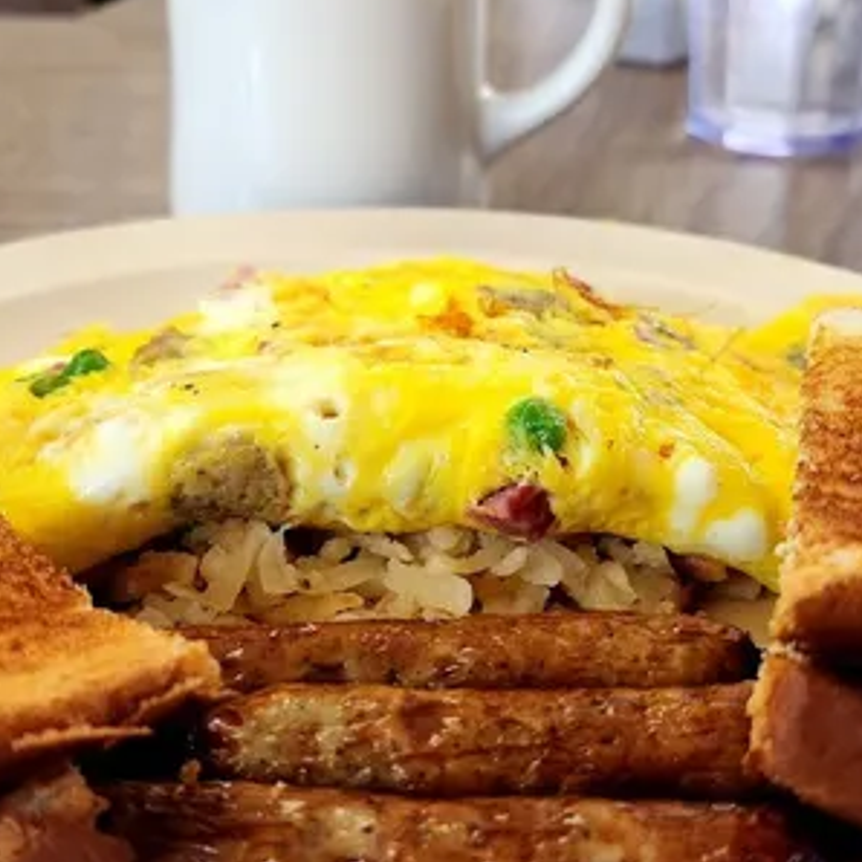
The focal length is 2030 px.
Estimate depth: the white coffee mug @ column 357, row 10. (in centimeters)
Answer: Approx. 41.9 cm
